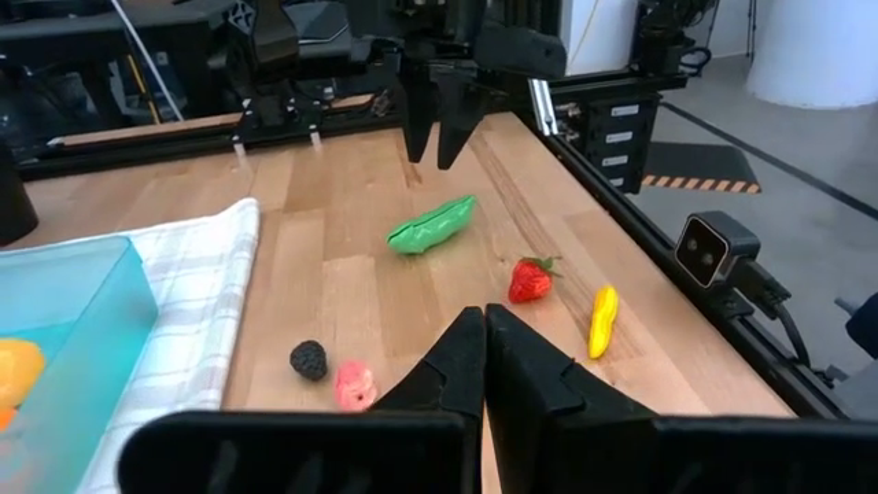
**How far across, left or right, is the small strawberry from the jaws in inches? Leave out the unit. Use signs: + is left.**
-2.2

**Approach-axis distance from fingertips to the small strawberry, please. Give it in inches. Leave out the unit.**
8.4

